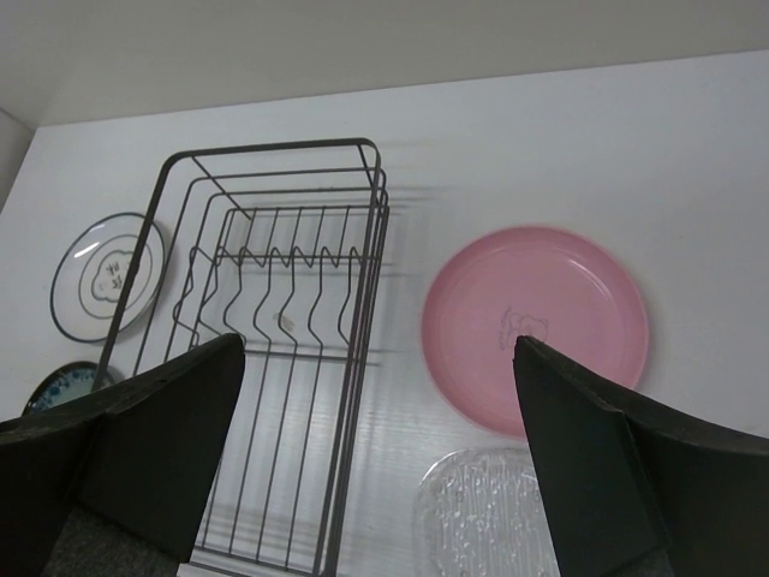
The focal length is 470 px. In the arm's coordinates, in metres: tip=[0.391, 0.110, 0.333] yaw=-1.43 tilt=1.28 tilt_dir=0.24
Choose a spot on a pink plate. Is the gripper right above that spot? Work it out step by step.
Pink plate: pixel (543, 283)
Where the gripper would land: (491, 433)
Offset right in the picture ≈ 0.059 m
Offset up in the picture ≈ 0.136 m
Picture right, in the arm's axes = (cos(yaw), sin(yaw)) = (cos(-1.43), sin(-1.43)) = (0.140, -0.990)
Picture up, in the arm's axes = (-sin(yaw), cos(yaw)) = (0.990, 0.140)
Move = offset right · picture right + offset up · picture up = 0.059 · (0.140, -0.990) + 0.136 · (0.990, 0.140) = (0.143, -0.039) m
Goal = tip + move = (0.391, 0.110) + (0.143, -0.039) = (0.534, 0.071) m
Length of the move = √(0.143² + (-0.039)²) = 0.148 m
Lined up (within 0.02 m)? 0.148 ≥ 0.02, so no
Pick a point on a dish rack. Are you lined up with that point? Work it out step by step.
Dish rack: pixel (276, 245)
Where the gripper would land: (491, 433)
Offset right in the picture ≈ -0.237 m
Offset up in the picture ≈ 0.217 m
Picture right, in the arm's axes = (cos(yaw), sin(yaw)) = (cos(-1.43), sin(-1.43)) = (0.140, -0.990)
Picture up, in the arm's axes = (-sin(yaw), cos(yaw)) = (0.990, 0.140)
Move = offset right · picture right + offset up · picture up = -0.237 · (0.140, -0.990) + 0.217 · (0.990, 0.140) = (0.182, 0.265) m
Goal = tip + move = (0.391, 0.110) + (0.182, 0.265) = (0.573, 0.375) m
Length of the move = √(0.182² + 0.265²) = 0.321 m
Lined up (within 0.02 m)? 0.321 ≥ 0.02, so no
